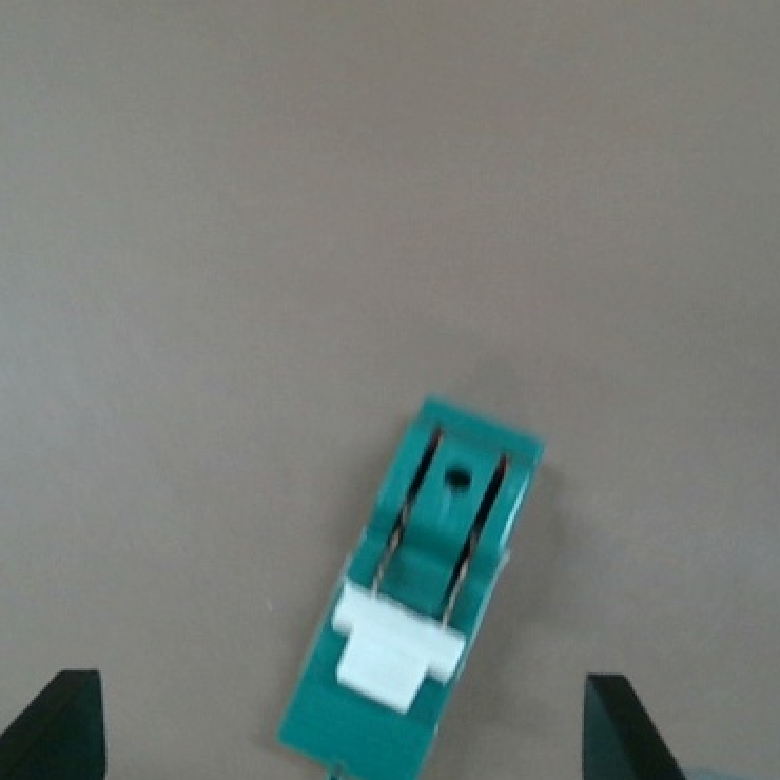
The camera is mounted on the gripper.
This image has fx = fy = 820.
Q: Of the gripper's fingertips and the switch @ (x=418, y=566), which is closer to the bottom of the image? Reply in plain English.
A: The gripper's fingertips are nearer the bottom of the image than the switch @ (x=418, y=566).
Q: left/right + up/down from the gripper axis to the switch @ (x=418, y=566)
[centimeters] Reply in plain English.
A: 1.7 centimetres to the right and 0.8 centimetres up to line up with the switch @ (x=418, y=566).
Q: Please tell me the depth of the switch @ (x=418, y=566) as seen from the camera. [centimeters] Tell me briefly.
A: Maybe 24.9 centimetres.
